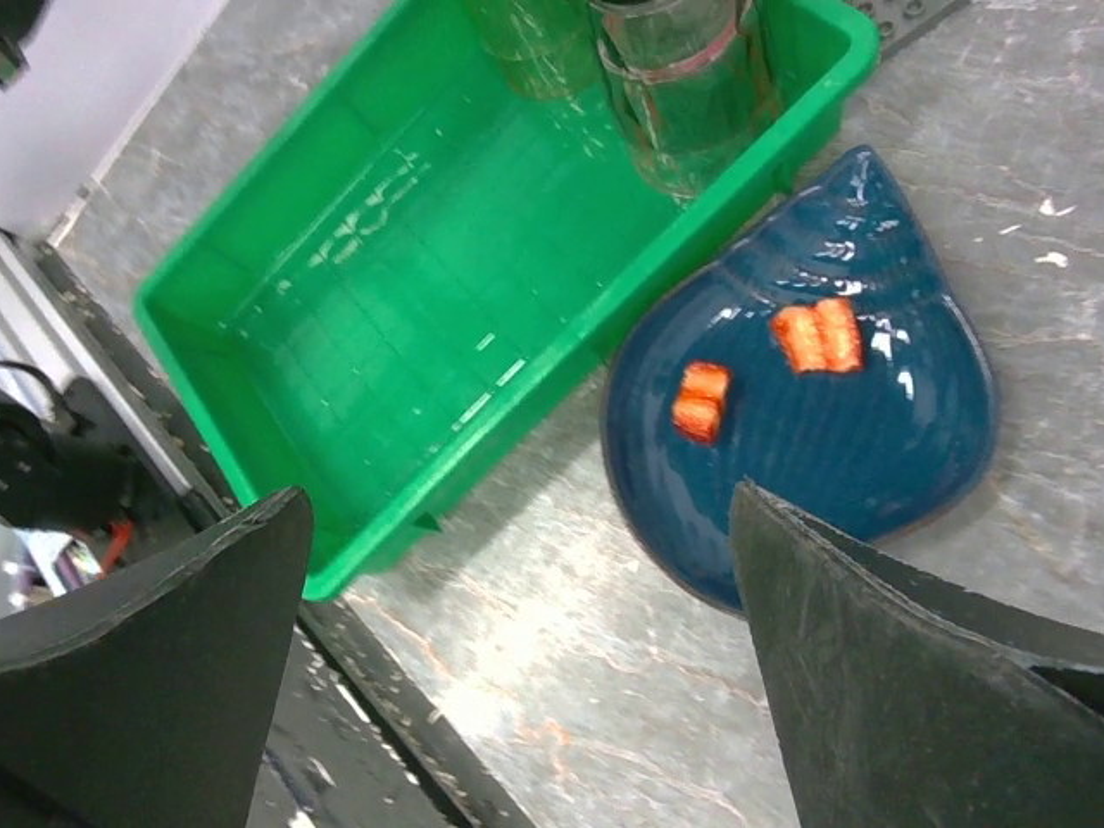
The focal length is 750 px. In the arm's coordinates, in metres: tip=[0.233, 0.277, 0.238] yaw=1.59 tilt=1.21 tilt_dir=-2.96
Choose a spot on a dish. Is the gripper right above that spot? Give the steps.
Dish: pixel (865, 444)
Going straight down, the gripper lands at: (699, 573)
Offset right in the image ~ 0.073 m
Offset up in the image ~ 0.055 m
Image right, in the arm's axes = (cos(yaw), sin(yaw)) = (cos(1.59), sin(1.59)) = (-0.019, 1.000)
Image up, in the arm's axes = (-sin(yaw), cos(yaw)) = (-1.000, -0.019)
Move = offset right * image right + offset up * image up = 0.073 * (-0.019, 1.000) + 0.055 * (-1.000, -0.019) = (-0.056, 0.072) m
New position = tip + move = (0.233, 0.277) + (-0.056, 0.072) = (0.177, 0.349) m
Length of the move = sqrt((-0.056)**2 + 0.072**2) = 0.091 m
Lined up (within 0.02 m)? 0.091 >= 0.02, so no
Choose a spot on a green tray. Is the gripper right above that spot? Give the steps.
Green tray: pixel (433, 254)
Going straight down, the gripper lands at: (699, 573)
Offset right in the image ~ -0.150 m
Offset up in the image ~ 0.198 m
Image right, in the arm's axes = (cos(yaw), sin(yaw)) = (cos(1.59), sin(1.59)) = (-0.019, 1.000)
Image up, in the arm's axes = (-sin(yaw), cos(yaw)) = (-1.000, -0.019)
Move = offset right * image right + offset up * image up = -0.150 * (-0.019, 1.000) + 0.198 * (-1.000, -0.019) = (-0.195, -0.154) m
New position = tip + move = (0.233, 0.277) + (-0.195, -0.154) = (0.038, 0.123) m
Length of the move = sqrt((-0.195)**2 + (-0.154)**2) = 0.248 m
Lined up (within 0.02 m)? 0.248 >= 0.02, so no
